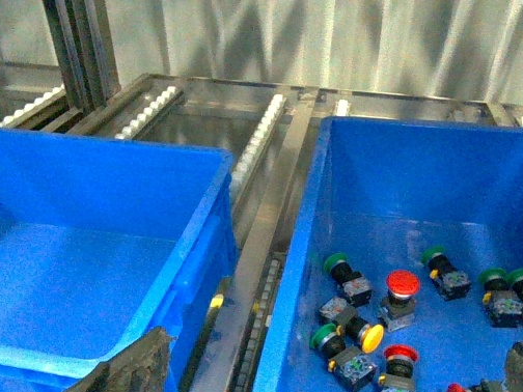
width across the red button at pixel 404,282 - 4 cm.
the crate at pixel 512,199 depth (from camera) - 66 cm.
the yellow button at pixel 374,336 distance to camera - 48 cm.
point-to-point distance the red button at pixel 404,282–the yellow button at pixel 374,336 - 10 cm.
